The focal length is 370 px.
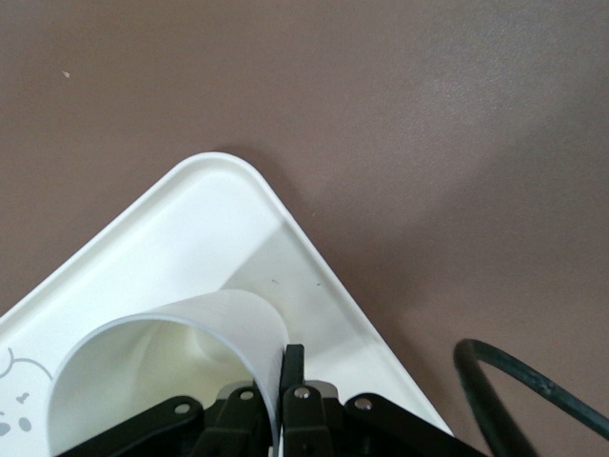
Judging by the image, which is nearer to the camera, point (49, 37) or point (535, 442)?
point (535, 442)

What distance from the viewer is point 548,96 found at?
171 mm

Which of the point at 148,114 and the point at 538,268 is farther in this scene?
the point at 148,114

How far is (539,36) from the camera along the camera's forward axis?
0.556 ft

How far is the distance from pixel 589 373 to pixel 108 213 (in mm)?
266

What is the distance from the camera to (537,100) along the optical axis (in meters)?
0.172

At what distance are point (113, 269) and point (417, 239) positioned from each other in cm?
16.8

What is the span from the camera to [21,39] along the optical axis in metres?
0.209

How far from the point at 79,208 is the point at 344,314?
16.3 cm

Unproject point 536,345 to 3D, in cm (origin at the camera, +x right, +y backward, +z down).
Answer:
(11.3, -18.0, 5.7)

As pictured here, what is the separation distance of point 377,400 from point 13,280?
23.1 cm

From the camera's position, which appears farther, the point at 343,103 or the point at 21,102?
the point at 21,102

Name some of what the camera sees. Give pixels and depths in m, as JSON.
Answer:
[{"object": "cup", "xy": [171, 353], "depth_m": 0.186}]

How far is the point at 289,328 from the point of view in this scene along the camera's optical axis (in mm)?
196

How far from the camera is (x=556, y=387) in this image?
18.0cm

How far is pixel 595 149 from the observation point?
0.170 m

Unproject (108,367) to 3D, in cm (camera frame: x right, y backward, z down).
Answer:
(-8.1, -14.8, 5.6)

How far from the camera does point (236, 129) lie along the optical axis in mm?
195
